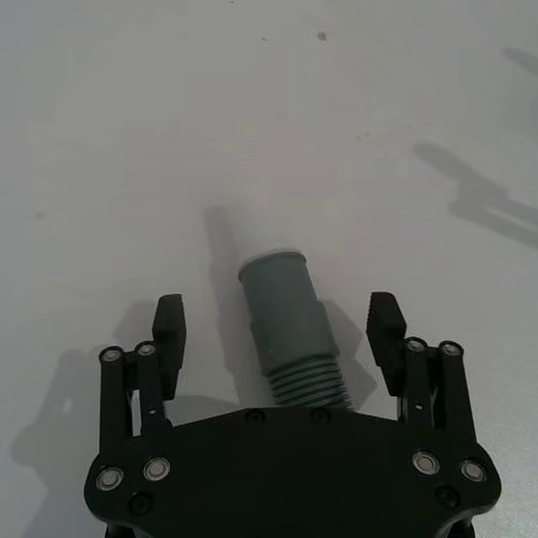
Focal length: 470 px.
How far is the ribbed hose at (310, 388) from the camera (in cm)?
17.5
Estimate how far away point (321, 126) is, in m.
0.24
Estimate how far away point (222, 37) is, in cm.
27.1
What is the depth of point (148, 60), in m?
0.26
